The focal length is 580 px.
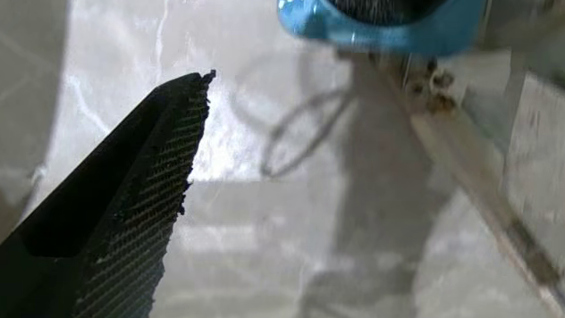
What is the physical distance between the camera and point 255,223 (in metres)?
0.521

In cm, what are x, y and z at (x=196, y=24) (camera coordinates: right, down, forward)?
(-6.6, -10.6, 46.1)

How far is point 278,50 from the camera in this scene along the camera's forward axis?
463 millimetres

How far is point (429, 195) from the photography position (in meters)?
0.504

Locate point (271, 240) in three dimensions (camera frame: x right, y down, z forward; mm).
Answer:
(-8, 72, 526)

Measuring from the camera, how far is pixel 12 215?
52.4 centimetres

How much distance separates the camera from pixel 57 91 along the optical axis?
487mm

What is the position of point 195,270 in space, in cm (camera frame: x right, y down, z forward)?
(-7.6, 9.8, 53.8)

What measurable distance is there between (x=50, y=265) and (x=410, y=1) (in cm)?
24.3

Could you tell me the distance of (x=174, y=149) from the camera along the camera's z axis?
107mm

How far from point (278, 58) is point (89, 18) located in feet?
0.482

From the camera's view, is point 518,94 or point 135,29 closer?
point 518,94

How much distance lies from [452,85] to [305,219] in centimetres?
22.1

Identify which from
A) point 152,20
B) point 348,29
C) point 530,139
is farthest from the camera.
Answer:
point 152,20

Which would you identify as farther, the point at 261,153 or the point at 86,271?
the point at 261,153

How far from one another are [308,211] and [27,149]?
0.236 metres

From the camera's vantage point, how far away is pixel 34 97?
49.0 centimetres

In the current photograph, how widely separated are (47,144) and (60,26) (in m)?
0.098

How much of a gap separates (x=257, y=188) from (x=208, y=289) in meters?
0.109

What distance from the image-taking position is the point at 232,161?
501 mm

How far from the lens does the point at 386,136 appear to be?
487 mm

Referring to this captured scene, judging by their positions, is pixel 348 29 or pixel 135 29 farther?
pixel 135 29

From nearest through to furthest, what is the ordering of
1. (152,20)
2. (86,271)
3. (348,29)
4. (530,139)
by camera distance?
(86,271) → (530,139) → (348,29) → (152,20)
